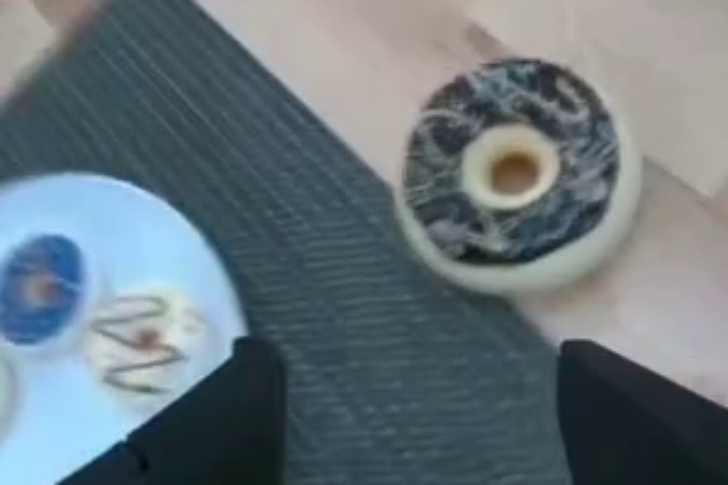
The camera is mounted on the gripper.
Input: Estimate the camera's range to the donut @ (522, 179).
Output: 26.0 cm
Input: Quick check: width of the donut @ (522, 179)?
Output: 7.7 cm
